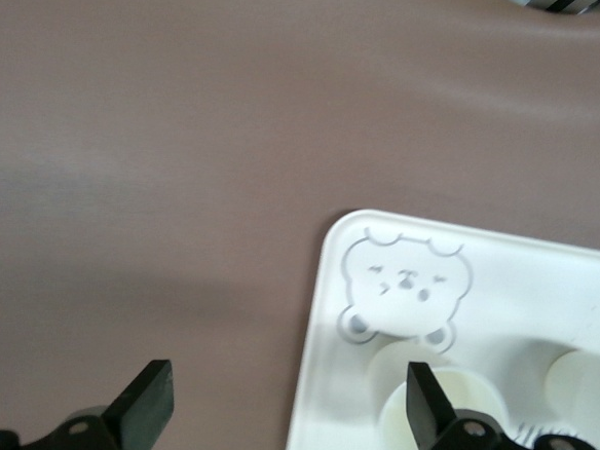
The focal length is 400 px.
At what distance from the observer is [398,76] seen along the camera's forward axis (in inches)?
12.05

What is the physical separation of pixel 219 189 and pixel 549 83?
27.4 cm

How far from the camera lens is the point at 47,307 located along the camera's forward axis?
299mm

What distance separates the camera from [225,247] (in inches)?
11.94

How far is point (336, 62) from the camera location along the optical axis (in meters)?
0.304

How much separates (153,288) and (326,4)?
251 millimetres

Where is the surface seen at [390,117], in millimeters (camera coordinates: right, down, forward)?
(70, -83, 306)

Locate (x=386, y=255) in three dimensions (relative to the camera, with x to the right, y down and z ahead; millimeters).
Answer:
(67, 23, 305)

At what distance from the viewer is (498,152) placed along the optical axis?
31.0cm

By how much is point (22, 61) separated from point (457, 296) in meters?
0.370

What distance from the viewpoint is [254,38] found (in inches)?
11.88

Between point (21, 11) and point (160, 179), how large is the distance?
15.4cm

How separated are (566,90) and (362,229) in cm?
20.0

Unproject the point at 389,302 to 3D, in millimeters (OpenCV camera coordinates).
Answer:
(70, 60, 306)

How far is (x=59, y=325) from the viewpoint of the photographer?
299 millimetres

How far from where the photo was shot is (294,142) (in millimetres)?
304

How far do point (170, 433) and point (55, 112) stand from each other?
0.254 m

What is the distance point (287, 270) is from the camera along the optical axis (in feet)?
1.001
